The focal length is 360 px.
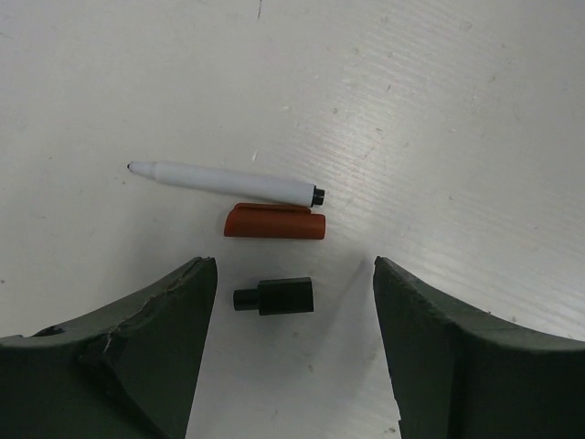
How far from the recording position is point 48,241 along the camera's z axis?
0.516 feet

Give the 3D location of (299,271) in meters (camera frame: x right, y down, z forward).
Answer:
(0.003, 0.021, 0.159)

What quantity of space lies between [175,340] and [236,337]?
0.061m

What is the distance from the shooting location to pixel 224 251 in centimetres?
15.8

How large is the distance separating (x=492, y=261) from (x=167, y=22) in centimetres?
17.7

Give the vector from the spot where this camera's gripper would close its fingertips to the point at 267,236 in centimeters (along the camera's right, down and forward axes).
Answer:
(-1.1, -1.2, 0.3)

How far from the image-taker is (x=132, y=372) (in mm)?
77

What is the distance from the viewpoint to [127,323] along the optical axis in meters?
0.080

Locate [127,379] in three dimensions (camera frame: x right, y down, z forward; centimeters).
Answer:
(-3.4, 3.2, 7.4)

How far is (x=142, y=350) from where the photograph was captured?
0.081 metres

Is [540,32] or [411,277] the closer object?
[411,277]

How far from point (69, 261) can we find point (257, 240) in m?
0.084

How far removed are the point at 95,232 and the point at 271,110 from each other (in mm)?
94

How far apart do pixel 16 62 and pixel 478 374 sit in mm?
203

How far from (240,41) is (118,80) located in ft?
0.184

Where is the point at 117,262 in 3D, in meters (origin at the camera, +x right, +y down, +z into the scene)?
(-0.078, 0.018, 0.158)

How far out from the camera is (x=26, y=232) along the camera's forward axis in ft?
0.516

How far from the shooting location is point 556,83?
15.6 cm

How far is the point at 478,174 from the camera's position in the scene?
158 millimetres

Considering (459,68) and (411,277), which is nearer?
(411,277)

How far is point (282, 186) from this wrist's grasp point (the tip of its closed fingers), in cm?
3.4

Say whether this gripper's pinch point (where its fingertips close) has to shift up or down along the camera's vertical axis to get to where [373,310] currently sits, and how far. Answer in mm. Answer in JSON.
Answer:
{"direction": "down", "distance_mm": 21}

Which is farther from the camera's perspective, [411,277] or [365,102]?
[365,102]

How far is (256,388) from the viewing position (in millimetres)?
161

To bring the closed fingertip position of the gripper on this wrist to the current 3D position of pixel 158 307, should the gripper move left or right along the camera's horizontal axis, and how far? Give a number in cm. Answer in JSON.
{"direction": "left", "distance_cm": 3.5}
